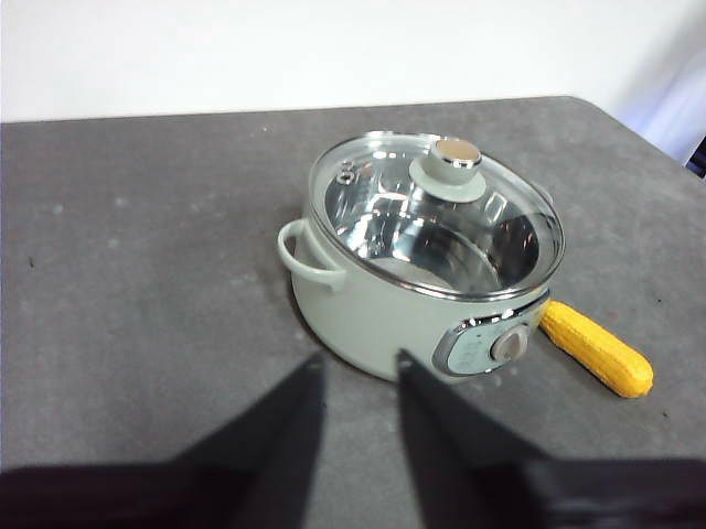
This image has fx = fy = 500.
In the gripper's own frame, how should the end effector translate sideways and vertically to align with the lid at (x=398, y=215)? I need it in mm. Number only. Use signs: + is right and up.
(42, -70)
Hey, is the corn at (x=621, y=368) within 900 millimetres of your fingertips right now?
yes
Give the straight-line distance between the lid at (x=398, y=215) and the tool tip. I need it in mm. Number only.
432
